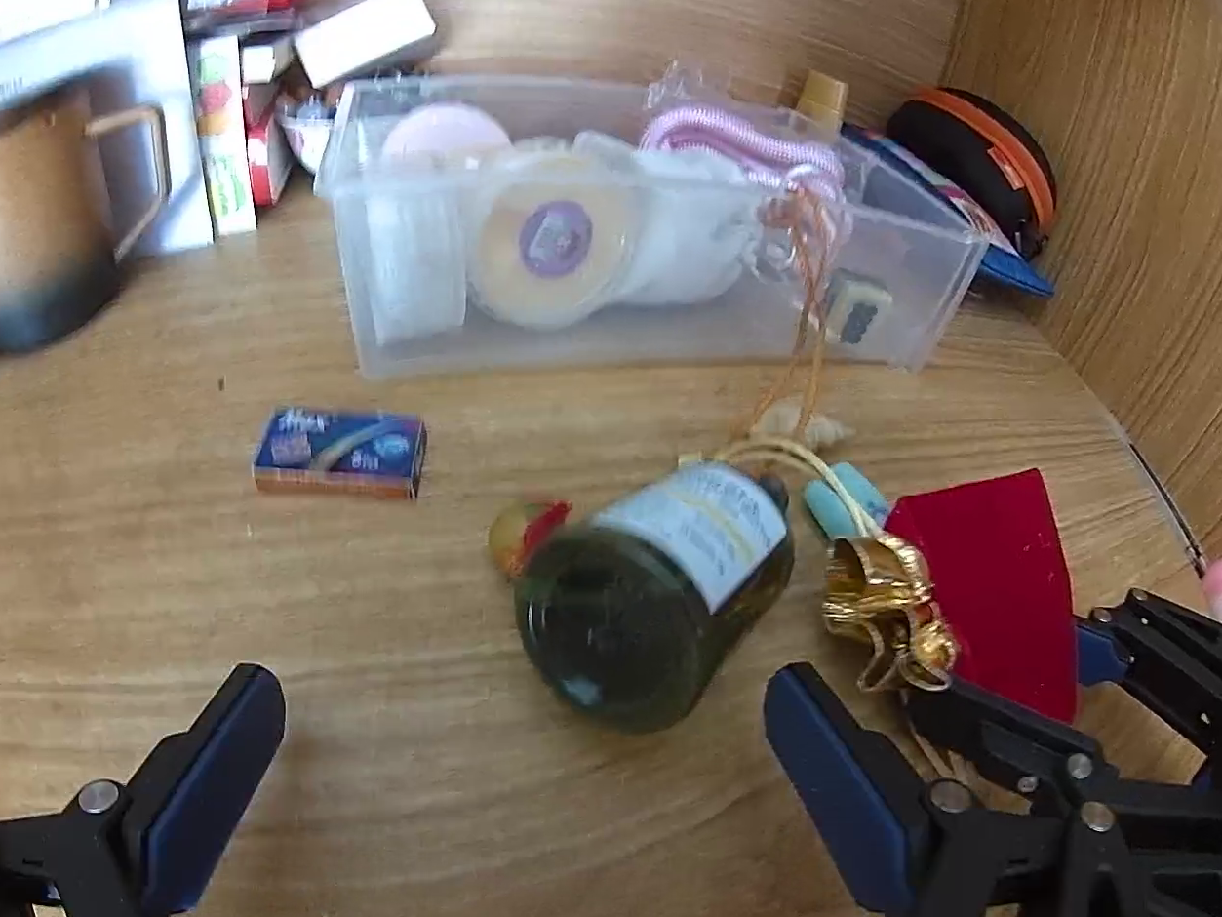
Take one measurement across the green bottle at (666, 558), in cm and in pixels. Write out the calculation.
True size ≈ 5.9 cm
Edge pixels: (560, 696), (737, 469)
Size in the image = √((737 − 560)² + (696 − 469)²) = 288 px
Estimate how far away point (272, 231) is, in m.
0.273
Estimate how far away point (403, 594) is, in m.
0.146
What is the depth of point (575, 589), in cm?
10.6
